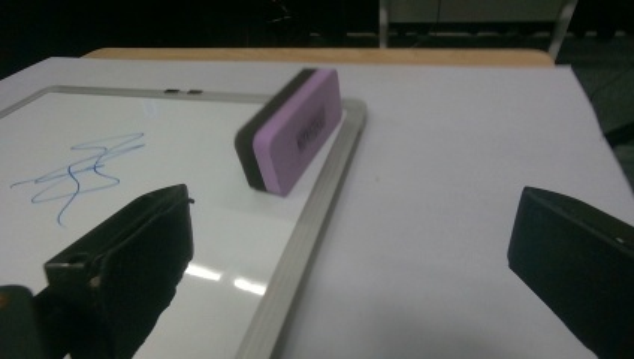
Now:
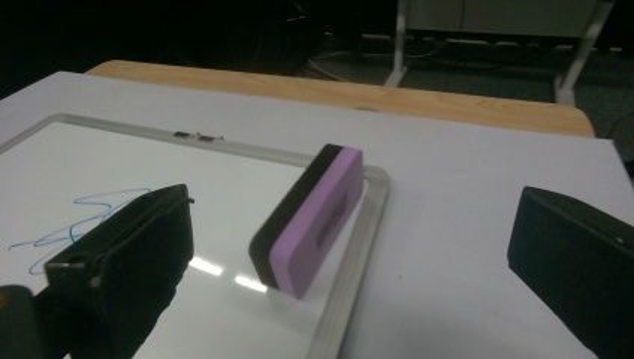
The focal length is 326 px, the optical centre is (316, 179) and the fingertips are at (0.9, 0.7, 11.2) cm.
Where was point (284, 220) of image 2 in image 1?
[265, 117]
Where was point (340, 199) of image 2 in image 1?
[318, 109]
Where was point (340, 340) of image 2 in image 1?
[321, 220]
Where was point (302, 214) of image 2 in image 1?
[282, 112]
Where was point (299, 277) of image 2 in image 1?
[282, 168]
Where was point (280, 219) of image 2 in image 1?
[262, 117]
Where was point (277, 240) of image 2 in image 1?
[259, 130]
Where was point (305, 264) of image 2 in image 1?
[287, 157]
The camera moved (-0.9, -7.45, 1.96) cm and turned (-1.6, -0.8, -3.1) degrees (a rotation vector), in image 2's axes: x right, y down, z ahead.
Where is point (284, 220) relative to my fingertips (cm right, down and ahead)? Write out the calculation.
In image 1: (265, 117)
Lens distortion: small
Corrected for the turn = (265, 117) rotated by (1.6, 0.8, 3.1) degrees = (273, 105)
Disparity in y = 105 - 220 = -115 px
Pixels from centre = 105 - 179 = -74 px
Depth = (focal length × move down - pixels from centre × move ahead) / disparity = (326 × (-7.45) - (-74) × 1.96) / (-115) = (-2428.7 - (-145.04)) / (-115) = -2283.66 / (-115) = 19.9 cm
Right of the camera = (x - centre x) × depth / focal length = (284 - 316) × 19.9 / 326 = -2.0 cm
Down from the camera = (y - centre y) × depth / focal length = (220 - 179) × 19.9 / 326 = 2.5 cm
Offset = (right, down, depth) - fingertips = (-2.0, 2.5, 19.9) - (0.9, 0.7, 11.2) = (-2.9, 1.8, 8.7) cm
If I closed now, would that point be between the fingertips? no
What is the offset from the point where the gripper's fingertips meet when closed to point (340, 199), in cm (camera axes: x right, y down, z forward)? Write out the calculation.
In image 1: (318, 109)
Lens distortion: small
Corrected for the turn = (318, 109) rotated by (1.6, 0.8, 3.1) degrees = (327, 100)
Disparity in y = 100 - 199 = -99 px
Pixels from centre = 100 - 179 = -79 px
Depth = (focal length × move down - pixels from centre × move ahead) / disparity = (326 × (-7.45) - (-79) × 1.96) / (-99) = (-2428.7 - (-154.84)) / (-99) = -2273.86 / (-99) = 23.0 cm
Right of the camera = (x - centre x) × depth / focal length = (340 - 316) × 23.0 / 326 = 1.7 cm
Down from the camera = (y - centre y) × depth / focal length = (199 - 179) × 23.0 / 326 = 1.4 cm
Offset = (right, down, depth) - fingertips = (1.7, 1.4, 23.0) - (0.9, 0.7, 11.2) = (0.8, 0.7, 11.8) cm
If I closed now, would that point be between the fingertips? no
